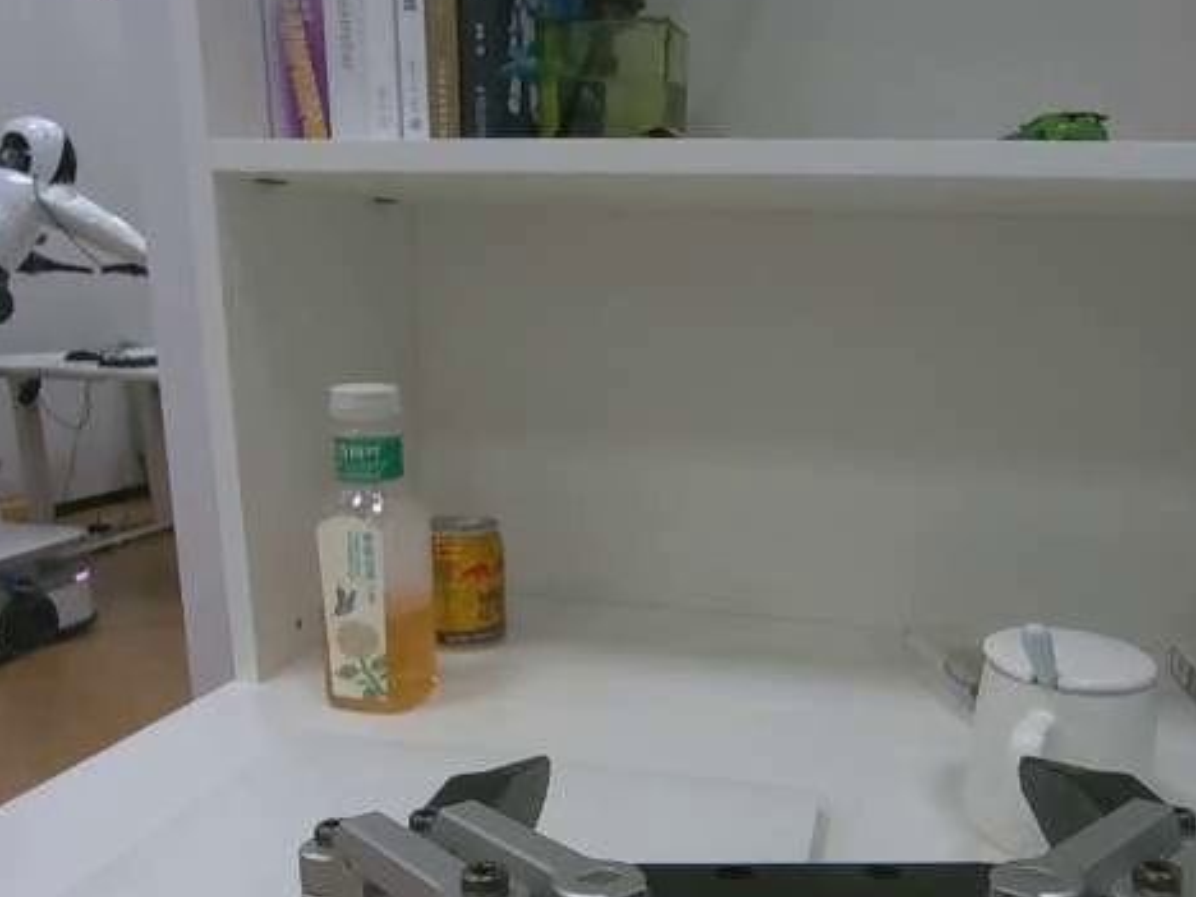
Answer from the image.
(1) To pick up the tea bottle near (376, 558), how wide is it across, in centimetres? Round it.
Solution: Close to 7cm.
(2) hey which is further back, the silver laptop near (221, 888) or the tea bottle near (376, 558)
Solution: That would be the tea bottle.
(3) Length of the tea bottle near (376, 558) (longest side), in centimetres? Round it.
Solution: Roughly 20cm at its longest.
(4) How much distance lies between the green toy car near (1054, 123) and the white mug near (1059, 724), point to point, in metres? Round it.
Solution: Roughly 0.33m.
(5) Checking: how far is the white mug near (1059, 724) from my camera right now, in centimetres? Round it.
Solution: 47cm.
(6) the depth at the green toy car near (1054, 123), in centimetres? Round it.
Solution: Roughly 55cm.
